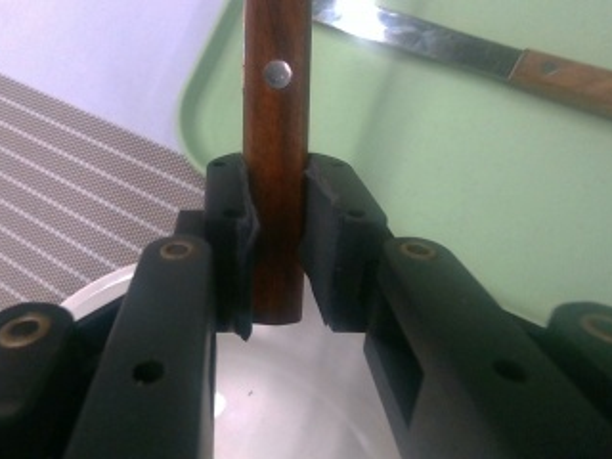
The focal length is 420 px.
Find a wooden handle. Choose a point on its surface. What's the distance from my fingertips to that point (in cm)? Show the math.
Where the fingertips would meet: at (265, 211), depth: about 10.8 cm
Wooden handle: at (609, 92), depth: about 14.7 cm
Forward = object depth - fingertip depth = 14.7 - 10.8 = 3.9 cm
Right of the fingertips: about 12.4 cm
Down from the fingertips: about -4.4 cm
Total distance = sqrt(forward^2 + right^2 + down^2) = sqrt(3.9^2 + 12.4^2 + (-4.4)^2) = 13.7 cm
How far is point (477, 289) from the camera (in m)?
0.068
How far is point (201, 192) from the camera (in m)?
0.196
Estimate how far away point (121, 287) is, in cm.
16.1
